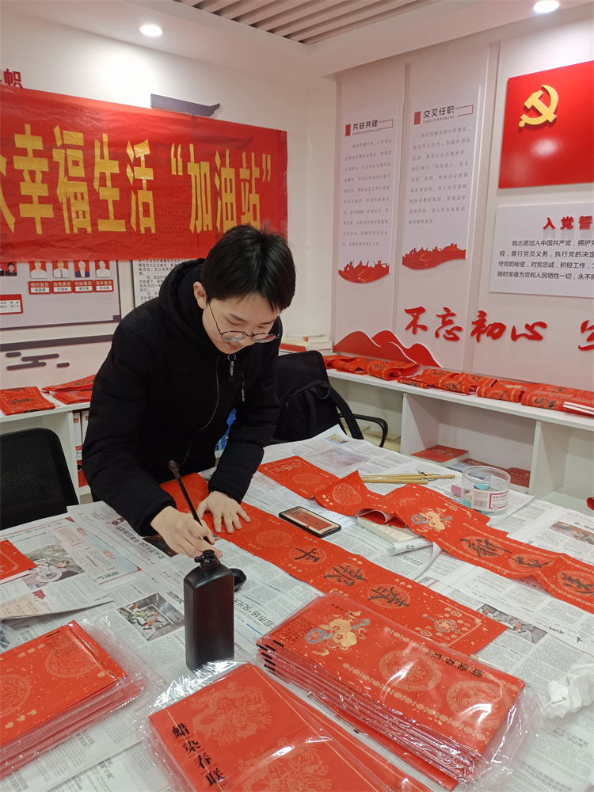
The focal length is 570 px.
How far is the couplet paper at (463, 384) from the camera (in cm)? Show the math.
Opposite edges: (438, 388), (496, 378)
True span ≈ 27.6 cm
Span in the image = √((496 - 438)² + (388 - 378)²) = 59 px
Distance from the camera = focal length × true span / span in the image = 570 × 27.6 / 59 = 266.6 cm
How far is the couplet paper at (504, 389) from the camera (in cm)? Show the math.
Opposite edges: (476, 392), (532, 385)
True span ≈ 25.4 cm
Span in the image = √((532 - 476)² + (392 - 385)²) = 56 px
Distance from the camera = focal length × true span / span in the image = 570 × 25.4 / 56 = 258.5 cm
